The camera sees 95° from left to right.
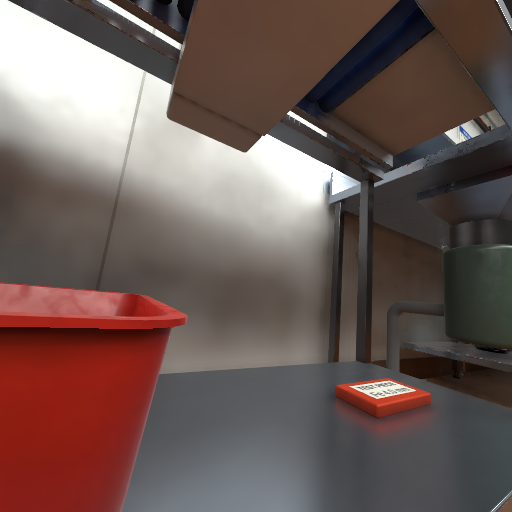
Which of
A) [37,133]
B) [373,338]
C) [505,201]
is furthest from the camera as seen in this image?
[373,338]

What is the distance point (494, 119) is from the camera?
2705 mm

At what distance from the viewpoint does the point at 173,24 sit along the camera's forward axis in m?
0.41

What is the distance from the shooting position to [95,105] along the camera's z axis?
2.181 feet

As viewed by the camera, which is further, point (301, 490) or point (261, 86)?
point (261, 86)

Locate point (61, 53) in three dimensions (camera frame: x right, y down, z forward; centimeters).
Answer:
(-53.3, -55.5, 63.6)

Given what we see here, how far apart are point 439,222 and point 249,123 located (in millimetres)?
1171

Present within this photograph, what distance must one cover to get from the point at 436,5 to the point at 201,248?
2.330 feet

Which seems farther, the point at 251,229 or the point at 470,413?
the point at 251,229

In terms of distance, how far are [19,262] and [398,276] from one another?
64.08 inches

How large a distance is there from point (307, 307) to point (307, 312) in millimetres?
21

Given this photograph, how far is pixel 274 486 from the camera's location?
0.646 feet

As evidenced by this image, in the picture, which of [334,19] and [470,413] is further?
[470,413]

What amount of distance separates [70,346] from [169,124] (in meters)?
0.84

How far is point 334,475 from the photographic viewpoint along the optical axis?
21.7 cm

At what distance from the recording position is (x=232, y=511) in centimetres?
17.0

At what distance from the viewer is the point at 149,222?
70.7 cm

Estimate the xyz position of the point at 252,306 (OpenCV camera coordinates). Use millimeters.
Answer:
(-13, 187, 858)

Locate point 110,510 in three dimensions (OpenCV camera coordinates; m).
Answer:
(-0.072, 0.125, 0.114)

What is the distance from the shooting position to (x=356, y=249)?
47.07 inches

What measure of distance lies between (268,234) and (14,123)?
30.52 inches

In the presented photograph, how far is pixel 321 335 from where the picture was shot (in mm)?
1016

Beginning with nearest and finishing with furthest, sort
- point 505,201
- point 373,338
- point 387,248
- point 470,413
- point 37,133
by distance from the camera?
point 470,413 → point 37,133 → point 505,201 → point 373,338 → point 387,248
